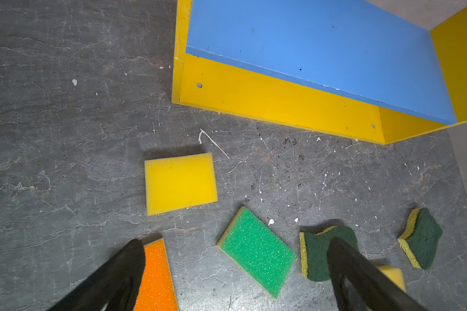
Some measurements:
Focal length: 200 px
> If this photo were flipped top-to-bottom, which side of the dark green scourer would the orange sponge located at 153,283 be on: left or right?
left
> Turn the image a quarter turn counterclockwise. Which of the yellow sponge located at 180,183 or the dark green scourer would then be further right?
the dark green scourer
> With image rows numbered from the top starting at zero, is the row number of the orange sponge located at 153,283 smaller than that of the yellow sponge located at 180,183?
no
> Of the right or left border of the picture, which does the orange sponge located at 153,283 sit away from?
right
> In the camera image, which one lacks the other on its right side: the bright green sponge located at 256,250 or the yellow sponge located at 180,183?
the bright green sponge
